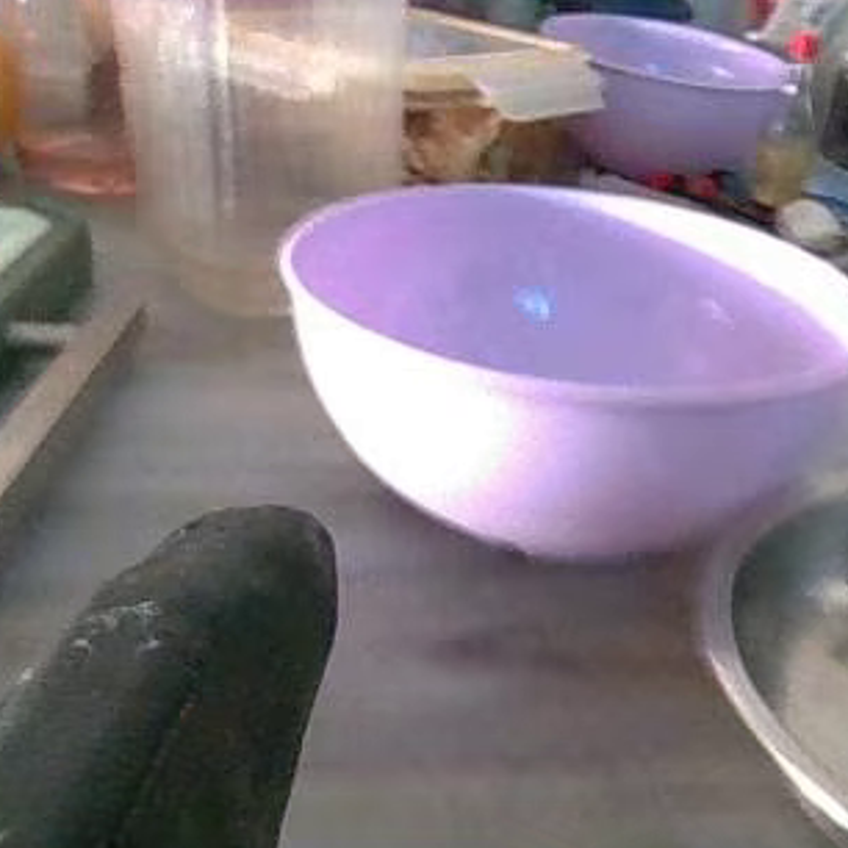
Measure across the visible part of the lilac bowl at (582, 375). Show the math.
Physical size ≈ 11.6 cm
Edge pixels: (298, 337), (842, 411)
Apparent size = sqrt((842 - 298)^2 + (411 - 337)^2) = 549 px
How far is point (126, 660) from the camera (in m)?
0.068
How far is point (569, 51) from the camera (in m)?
0.494
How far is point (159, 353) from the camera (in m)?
0.339
